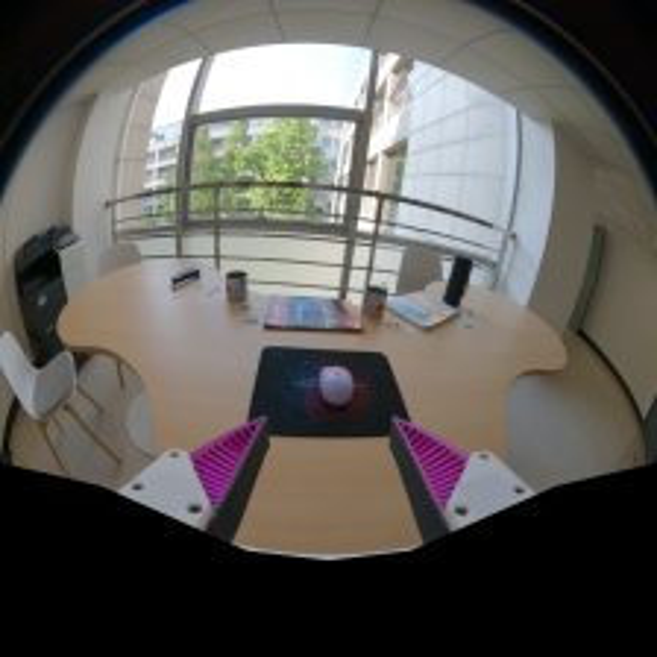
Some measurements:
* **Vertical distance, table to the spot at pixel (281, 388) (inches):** 0
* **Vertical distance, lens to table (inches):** 14
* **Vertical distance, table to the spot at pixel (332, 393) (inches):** 1
